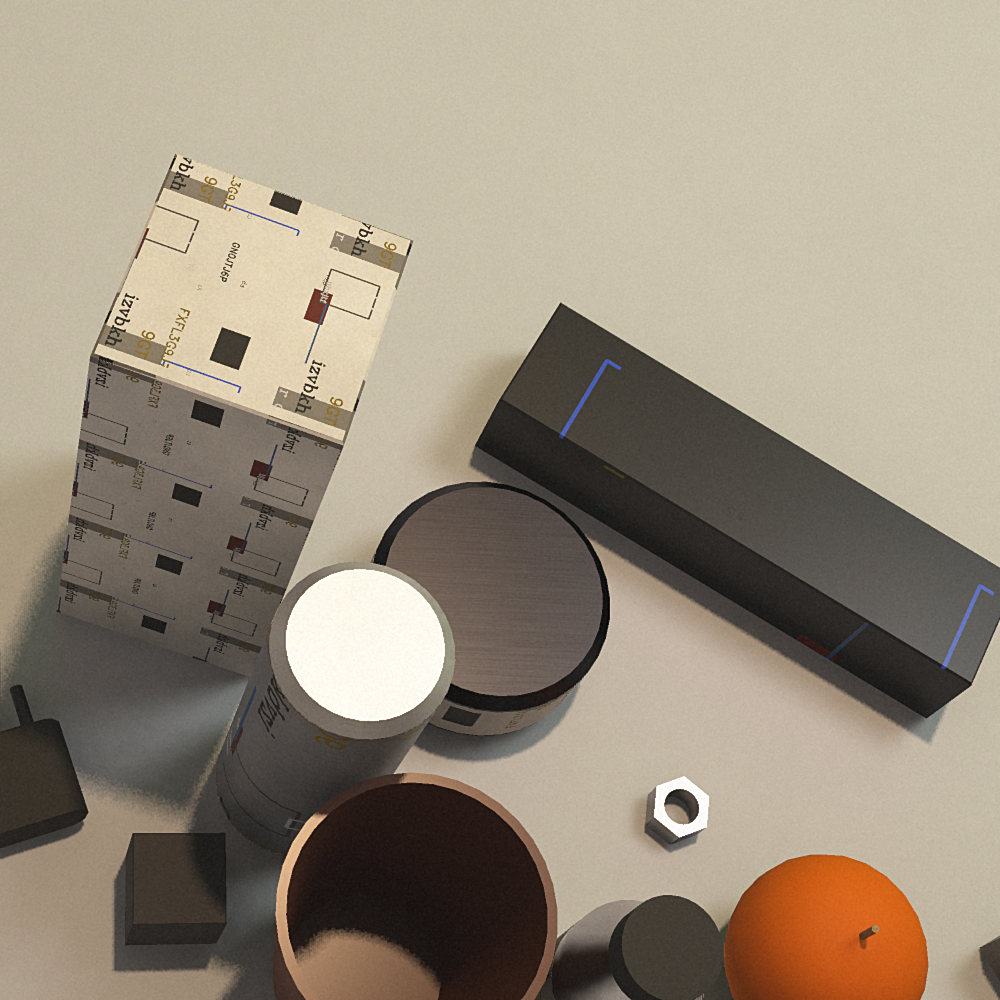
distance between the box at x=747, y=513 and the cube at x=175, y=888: 242mm
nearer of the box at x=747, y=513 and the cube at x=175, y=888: the cube
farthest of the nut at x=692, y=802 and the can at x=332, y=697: the nut
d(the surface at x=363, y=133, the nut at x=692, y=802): 293mm
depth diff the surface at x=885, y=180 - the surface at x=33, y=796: 211mm
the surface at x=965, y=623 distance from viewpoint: 721mm
